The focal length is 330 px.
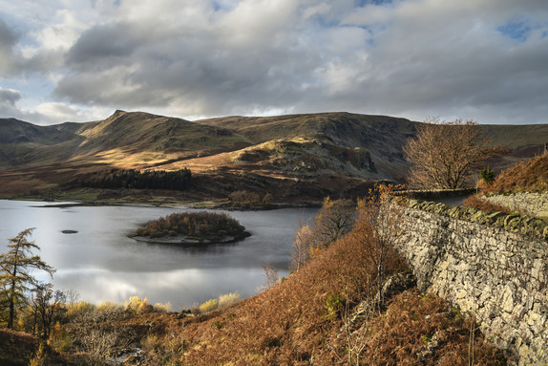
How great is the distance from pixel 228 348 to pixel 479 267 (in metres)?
10.7

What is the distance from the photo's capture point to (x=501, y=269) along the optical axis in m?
9.11

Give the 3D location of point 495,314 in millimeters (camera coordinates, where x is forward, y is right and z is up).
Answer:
(9038, 5551, -3320)

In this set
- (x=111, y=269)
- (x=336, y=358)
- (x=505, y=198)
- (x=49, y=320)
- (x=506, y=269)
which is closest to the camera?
(x=506, y=269)

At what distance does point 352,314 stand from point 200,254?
58.5 meters

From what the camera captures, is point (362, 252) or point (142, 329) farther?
point (142, 329)

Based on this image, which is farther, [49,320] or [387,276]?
[49,320]

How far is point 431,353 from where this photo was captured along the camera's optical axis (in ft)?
31.3

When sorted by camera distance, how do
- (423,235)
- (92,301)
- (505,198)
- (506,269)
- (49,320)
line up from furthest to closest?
(92,301), (49,320), (505,198), (423,235), (506,269)

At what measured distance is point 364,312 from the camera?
12.6m

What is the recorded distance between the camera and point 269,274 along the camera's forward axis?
4953 cm

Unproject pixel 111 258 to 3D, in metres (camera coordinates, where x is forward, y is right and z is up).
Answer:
(60.65, -30.44, -14.05)

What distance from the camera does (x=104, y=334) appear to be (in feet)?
71.2

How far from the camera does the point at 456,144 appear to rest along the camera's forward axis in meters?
37.6

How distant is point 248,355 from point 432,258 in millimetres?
7848

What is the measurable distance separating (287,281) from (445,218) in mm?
12143

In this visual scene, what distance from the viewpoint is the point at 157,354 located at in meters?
19.8

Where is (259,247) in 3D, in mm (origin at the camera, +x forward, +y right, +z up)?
(73227, -3457, -13892)

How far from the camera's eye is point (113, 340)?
20.4 metres

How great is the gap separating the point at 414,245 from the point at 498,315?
536cm

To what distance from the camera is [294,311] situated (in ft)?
51.7

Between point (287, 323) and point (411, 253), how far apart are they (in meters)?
6.09

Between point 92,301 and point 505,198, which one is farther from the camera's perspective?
point 92,301
